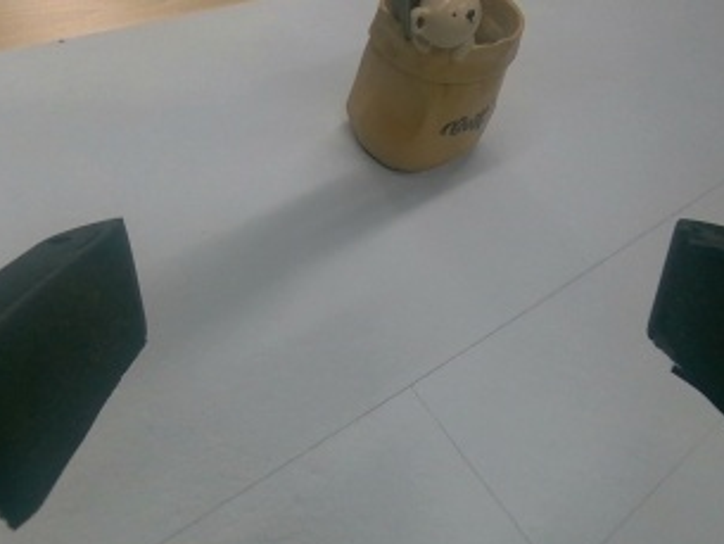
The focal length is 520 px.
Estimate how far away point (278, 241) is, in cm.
25.9
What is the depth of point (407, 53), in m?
0.244
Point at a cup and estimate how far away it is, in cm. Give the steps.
Location: (435, 105)
Endpoints: (363, 57), (496, 98)
Size in pixels = √((496 − 363)² + (98 − 57)²) = 139 px
True size ≈ 7.5 cm
Distance from the camera = focal length × true size ÷ size in pixels = 520 × 7.5 ÷ 139 = 28.1 cm
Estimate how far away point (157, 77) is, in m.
0.313
